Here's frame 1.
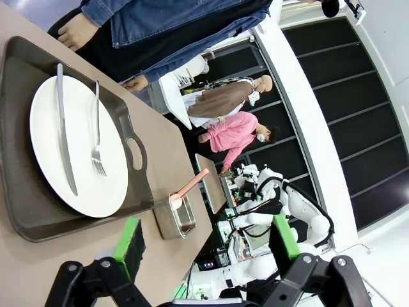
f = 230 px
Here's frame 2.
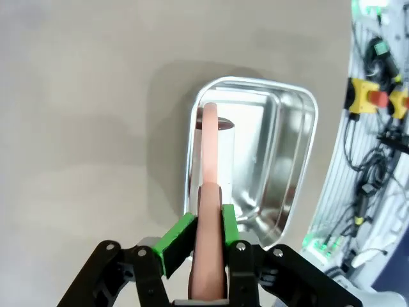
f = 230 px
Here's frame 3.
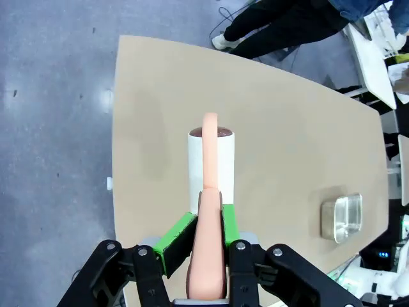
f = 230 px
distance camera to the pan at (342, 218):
0.64 m
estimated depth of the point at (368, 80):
0.98 m
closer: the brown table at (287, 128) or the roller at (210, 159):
the roller
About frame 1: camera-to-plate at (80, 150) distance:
0.36 m
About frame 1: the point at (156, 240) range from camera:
0.54 m
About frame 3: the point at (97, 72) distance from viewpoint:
1.12 m
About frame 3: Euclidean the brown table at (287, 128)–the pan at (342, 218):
0.37 m
